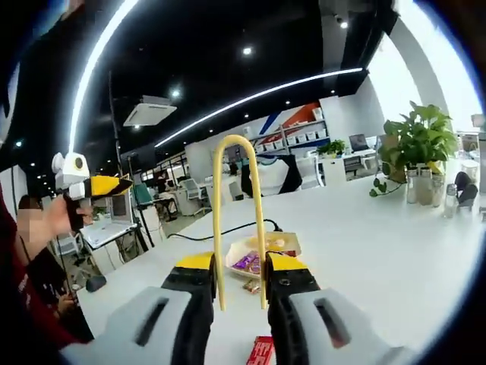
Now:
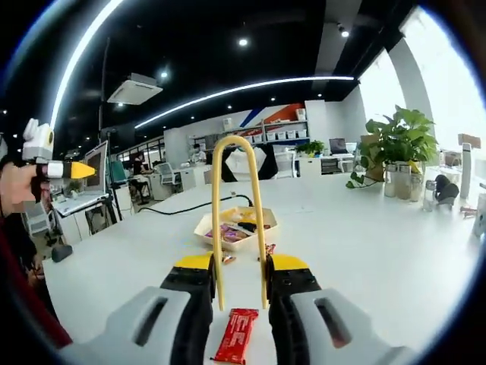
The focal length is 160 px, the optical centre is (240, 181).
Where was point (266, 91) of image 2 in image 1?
[280, 95]
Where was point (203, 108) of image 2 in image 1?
[220, 120]
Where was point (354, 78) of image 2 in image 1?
[362, 69]
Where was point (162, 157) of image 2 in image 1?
[186, 172]
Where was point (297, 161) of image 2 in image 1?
[320, 164]
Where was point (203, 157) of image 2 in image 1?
[227, 168]
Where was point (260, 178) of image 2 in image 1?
[284, 190]
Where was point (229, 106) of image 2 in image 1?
[246, 115]
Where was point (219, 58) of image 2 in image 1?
[228, 70]
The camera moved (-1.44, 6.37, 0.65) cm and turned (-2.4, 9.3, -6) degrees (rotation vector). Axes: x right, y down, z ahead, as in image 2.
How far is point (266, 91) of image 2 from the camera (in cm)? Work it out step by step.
Match in image 1: (280, 95)
Lens distortion: too large to triangulate
Depth ~ 417.3 cm
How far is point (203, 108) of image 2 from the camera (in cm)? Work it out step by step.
Match in image 1: (220, 120)
Lens distortion: too large to triangulate
Depth ~ 479.2 cm
